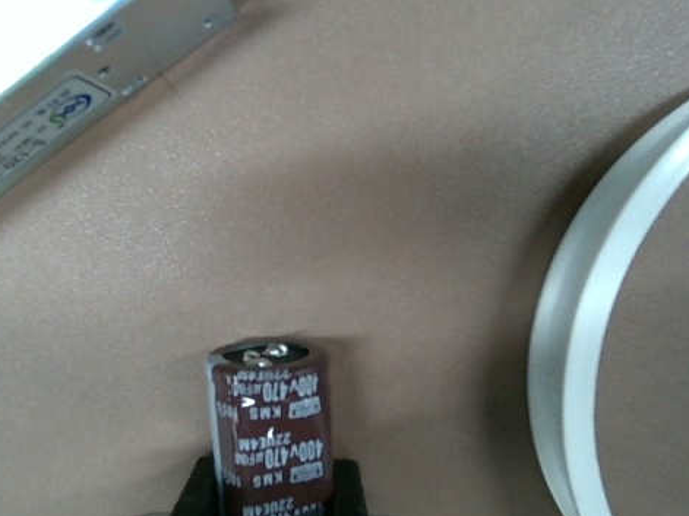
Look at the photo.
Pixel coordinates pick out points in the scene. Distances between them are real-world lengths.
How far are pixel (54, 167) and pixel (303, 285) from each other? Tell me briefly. About 7.3 cm apart.
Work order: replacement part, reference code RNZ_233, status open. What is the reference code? The reference code is RNZ_233.
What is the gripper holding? It appears to be holding a brown cylindrical capacitor between its black fingers.
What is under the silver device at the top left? A beige surface
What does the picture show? A brown cylindrical capacitor sits at the bottom of the view above a beige surface, with a white curved object at the right and a silver metal-cased device at the top left.
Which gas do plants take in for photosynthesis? Plants take in carbon dioxide for photosynthesis.
